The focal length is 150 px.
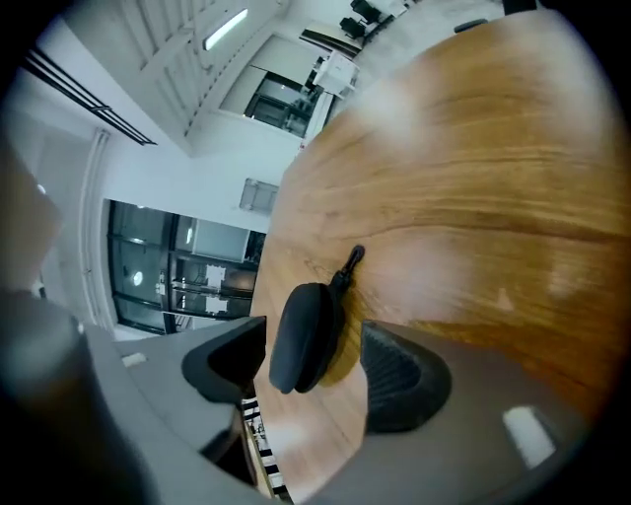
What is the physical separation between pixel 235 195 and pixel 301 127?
7.116 ft

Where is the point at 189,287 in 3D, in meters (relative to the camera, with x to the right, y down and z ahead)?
(-2.752, 0.896, 2.803)

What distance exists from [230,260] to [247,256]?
0.43m

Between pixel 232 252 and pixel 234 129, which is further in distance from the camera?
pixel 232 252

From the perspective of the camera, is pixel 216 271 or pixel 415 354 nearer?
pixel 415 354

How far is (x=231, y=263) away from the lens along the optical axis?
3.13m

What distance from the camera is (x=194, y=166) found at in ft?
6.99

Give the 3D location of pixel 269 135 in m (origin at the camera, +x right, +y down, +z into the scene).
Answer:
(-0.805, -2.182, 2.459)

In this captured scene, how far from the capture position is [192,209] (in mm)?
2364

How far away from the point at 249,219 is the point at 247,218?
43 mm

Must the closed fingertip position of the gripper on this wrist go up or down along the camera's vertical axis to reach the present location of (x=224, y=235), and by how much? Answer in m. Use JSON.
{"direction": "up", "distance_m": 0.331}

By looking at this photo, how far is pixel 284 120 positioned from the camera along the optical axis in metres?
2.73

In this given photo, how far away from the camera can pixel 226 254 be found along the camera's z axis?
3.10 meters

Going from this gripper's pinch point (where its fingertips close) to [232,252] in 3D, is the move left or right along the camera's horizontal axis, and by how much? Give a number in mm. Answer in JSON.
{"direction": "left", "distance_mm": 1764}

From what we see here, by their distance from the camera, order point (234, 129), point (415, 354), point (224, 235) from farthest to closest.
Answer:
point (224, 235) → point (234, 129) → point (415, 354)

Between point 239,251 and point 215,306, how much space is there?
147.4cm

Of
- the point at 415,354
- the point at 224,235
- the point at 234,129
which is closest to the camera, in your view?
the point at 415,354

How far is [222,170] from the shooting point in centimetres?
235.8

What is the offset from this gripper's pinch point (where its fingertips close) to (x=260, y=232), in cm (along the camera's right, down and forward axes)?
(-103.4, -37.9, 289.6)

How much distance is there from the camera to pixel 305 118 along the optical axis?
2.85 m

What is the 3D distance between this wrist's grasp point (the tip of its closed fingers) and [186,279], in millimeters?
3900

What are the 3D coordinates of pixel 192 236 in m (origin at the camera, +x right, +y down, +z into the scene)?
(-2.539, -0.254, 2.729)

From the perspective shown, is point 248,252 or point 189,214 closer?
point 189,214

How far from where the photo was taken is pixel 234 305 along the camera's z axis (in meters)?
3.27

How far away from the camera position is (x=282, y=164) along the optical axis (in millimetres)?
2713

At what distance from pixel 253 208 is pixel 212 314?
8.857ft

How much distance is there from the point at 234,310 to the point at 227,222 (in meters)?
2.12
